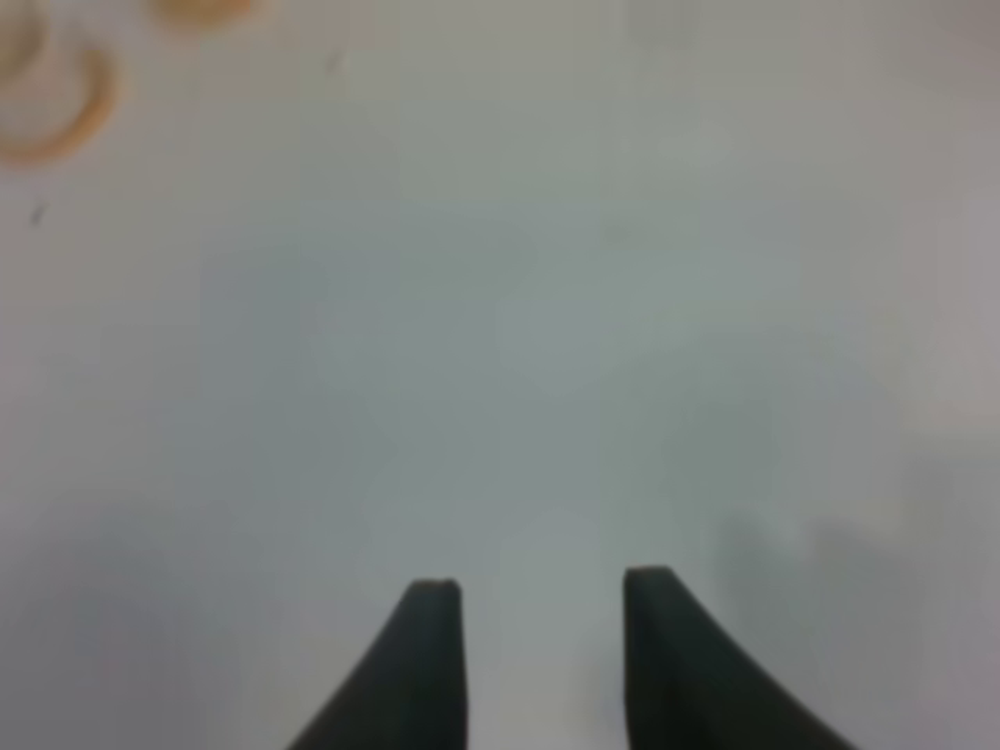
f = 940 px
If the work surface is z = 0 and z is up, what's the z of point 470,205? Around 0.0 cm
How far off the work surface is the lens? Around 26.7 cm
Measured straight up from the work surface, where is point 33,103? Around 1.6 cm
